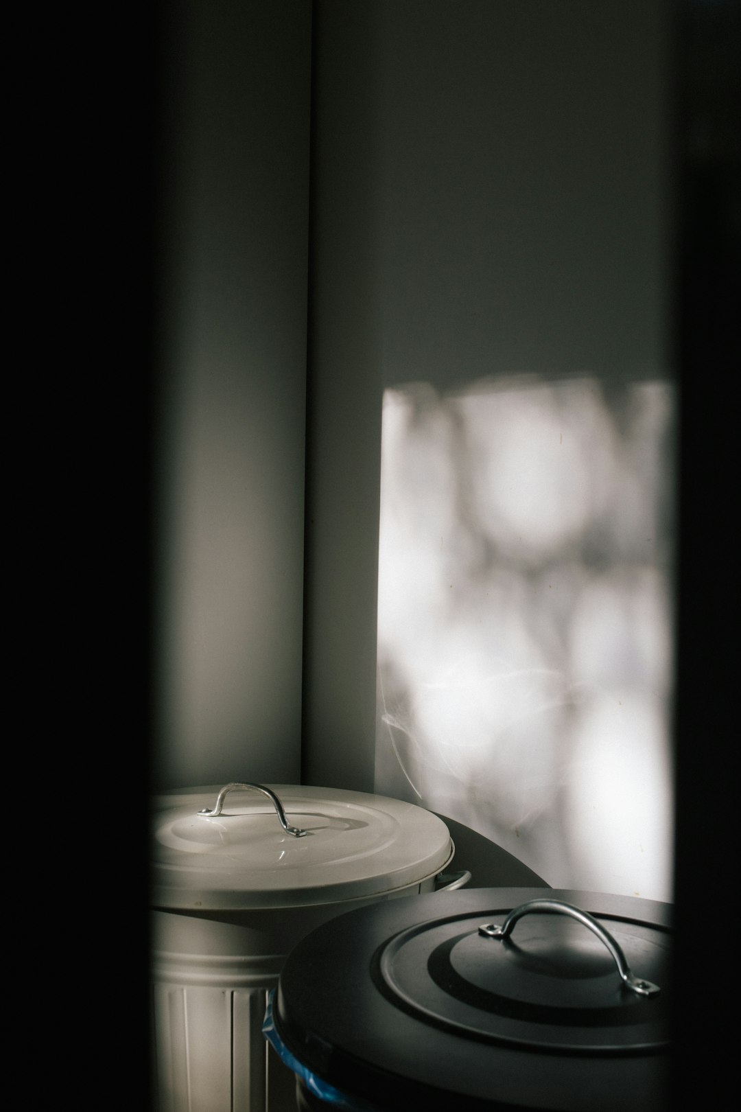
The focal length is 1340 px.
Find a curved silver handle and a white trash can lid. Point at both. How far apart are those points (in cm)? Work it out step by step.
Curved silver handle: at (588, 922), depth ≈ 120.6 cm
White trash can lid: at (285, 855), depth ≈ 153.5 cm
Offset in the image plane ≈ 29.5 cm
Depth offset = 153.5 − 120.6 = 32.9 cm
Total distance = √(offset in the image plane² + depth offset²) = √(29.5² + 32.9²) = 44.2 cm
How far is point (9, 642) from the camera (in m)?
0.841
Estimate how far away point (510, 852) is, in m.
1.797
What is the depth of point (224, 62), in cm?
197.2
